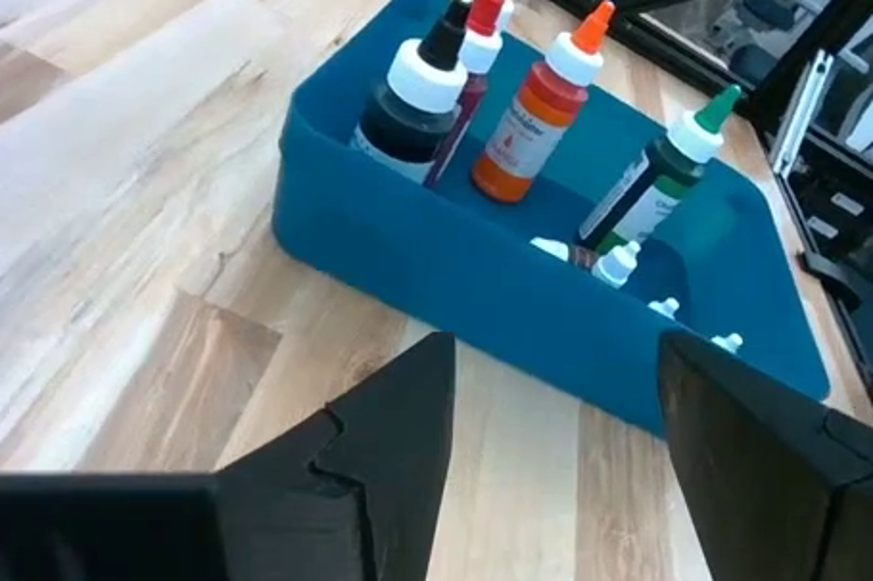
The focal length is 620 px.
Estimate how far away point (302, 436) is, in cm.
6.8
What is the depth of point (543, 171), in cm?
41.5
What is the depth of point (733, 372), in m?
0.086
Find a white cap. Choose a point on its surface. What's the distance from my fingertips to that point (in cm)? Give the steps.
Where the fingertips would meet: pixel (562, 362), depth ≈ 11.0 cm
White cap: pixel (426, 85), depth ≈ 22.6 cm
Ahead = object depth − fingertip depth = 22.6 − 11.0 = 11.6 cm
Right of the fingertips ≈ -3.9 cm
Down from the fingertips ≈ -8.0 cm
Straight-line distance = √(ahead² + right² + down²) = √(11.6² + (-3.9)² + (-8.0)²) = 14.6 cm
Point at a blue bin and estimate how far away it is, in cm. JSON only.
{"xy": [426, 246], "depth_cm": 24.4}
